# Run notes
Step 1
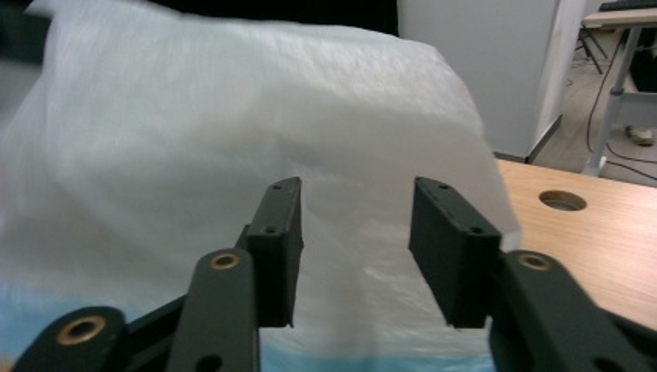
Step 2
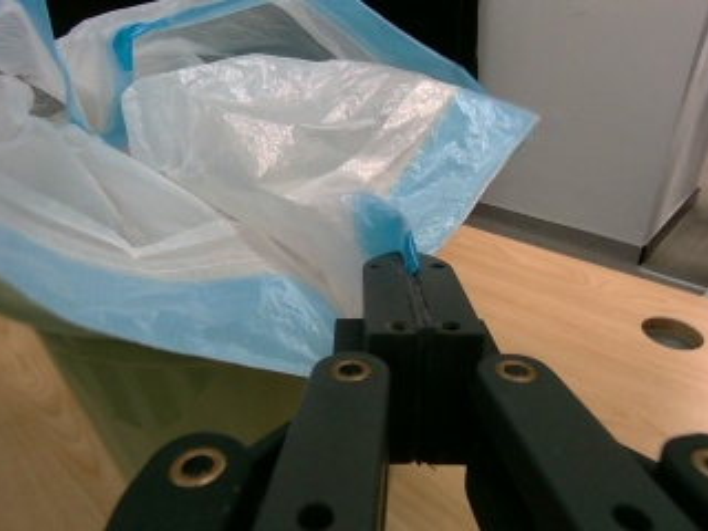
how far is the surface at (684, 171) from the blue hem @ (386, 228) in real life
Best guess: 2.1 m.
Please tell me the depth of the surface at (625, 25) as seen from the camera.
Somewhere near 1.5 m.
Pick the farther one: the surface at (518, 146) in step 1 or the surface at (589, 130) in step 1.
The surface at (589, 130) in step 1 is further.
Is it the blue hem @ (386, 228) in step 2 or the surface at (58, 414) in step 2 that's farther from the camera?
Probably the surface at (58, 414) in step 2.
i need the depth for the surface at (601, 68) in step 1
Looks like 3.2 m.
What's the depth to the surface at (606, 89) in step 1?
The depth is 2.7 m.
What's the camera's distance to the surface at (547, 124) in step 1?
1.9 m, roughly.
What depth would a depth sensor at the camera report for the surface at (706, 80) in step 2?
Looks like 1.6 m.
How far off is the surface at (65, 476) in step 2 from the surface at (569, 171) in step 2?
Close to 1.8 m.
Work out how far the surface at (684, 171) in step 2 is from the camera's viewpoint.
Approximately 1.8 m.
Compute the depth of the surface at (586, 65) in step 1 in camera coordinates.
I'd estimate 3.4 m.
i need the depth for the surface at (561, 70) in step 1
Looks like 1.8 m.
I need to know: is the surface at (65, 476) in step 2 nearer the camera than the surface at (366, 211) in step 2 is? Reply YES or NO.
NO
